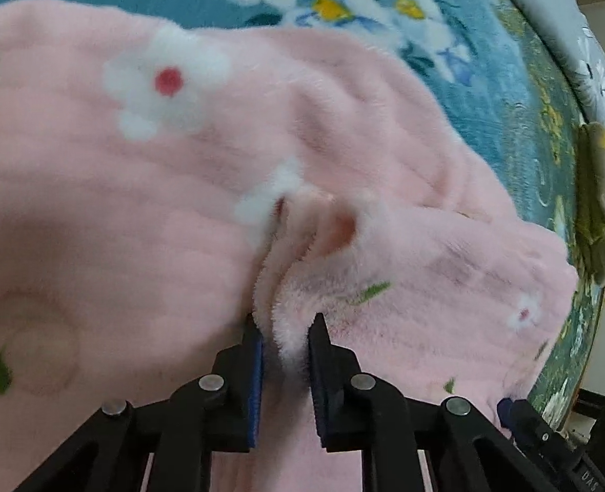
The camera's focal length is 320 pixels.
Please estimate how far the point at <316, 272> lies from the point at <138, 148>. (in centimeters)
7.7 cm.

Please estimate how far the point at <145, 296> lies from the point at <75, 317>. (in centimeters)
2.9 cm.

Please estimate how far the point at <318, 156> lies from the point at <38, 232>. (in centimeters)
11.1 cm.

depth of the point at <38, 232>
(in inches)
3.1 in.

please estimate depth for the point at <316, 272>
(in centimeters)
11.2 cm.

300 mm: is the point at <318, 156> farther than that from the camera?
No.

